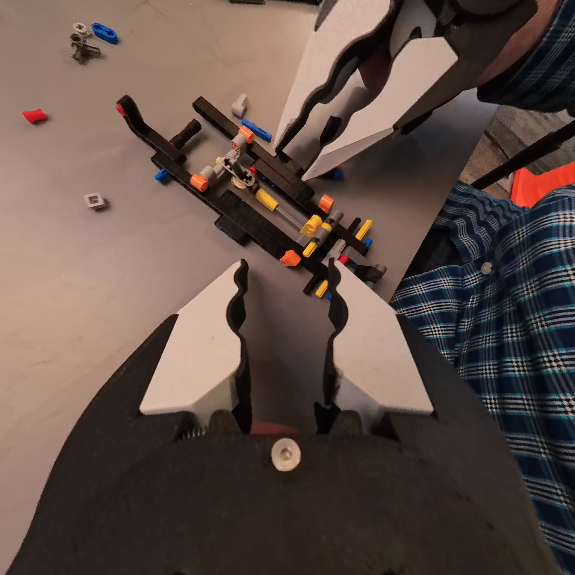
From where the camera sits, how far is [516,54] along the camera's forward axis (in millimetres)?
169

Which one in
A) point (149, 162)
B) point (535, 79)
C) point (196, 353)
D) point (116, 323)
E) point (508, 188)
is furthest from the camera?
point (508, 188)

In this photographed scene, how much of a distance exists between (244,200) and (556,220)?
203mm

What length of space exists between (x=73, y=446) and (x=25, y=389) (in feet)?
0.348

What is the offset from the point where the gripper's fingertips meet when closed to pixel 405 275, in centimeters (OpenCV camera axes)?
(11.1, 0.4, 7.5)

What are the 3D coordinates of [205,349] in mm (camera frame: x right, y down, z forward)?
(-26, 20, 78)

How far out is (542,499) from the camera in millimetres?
125

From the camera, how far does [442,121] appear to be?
242mm

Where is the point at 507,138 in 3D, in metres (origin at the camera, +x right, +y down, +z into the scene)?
(1.260, -0.852, 1.382)

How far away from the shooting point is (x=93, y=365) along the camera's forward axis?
12.9 centimetres

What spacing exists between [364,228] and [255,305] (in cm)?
10.0

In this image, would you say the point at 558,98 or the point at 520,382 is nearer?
the point at 520,382

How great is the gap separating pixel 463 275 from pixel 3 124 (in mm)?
342

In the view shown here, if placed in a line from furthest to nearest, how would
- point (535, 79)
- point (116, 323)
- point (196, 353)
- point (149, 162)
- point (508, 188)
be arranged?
point (508, 188) → point (535, 79) → point (149, 162) → point (116, 323) → point (196, 353)

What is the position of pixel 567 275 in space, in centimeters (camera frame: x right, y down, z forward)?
(15.7, -0.6, 13.5)

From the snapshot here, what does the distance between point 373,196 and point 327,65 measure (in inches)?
3.69

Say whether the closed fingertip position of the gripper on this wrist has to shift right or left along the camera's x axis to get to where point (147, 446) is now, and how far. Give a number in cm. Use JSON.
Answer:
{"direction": "left", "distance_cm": 3.2}

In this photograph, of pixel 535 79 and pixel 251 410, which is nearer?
pixel 251 410

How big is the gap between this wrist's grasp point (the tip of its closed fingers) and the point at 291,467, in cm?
11.5

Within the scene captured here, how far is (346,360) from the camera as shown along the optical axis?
2.91 inches

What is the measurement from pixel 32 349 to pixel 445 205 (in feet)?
1.149

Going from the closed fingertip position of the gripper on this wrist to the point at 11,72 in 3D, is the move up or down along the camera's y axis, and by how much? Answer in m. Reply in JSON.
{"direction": "up", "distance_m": 0.118}

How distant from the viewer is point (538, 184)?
1.287m

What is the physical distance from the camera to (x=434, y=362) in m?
0.073

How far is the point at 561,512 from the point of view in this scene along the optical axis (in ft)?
0.390

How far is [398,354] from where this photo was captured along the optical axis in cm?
7.6

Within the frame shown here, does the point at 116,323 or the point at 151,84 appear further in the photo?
the point at 151,84
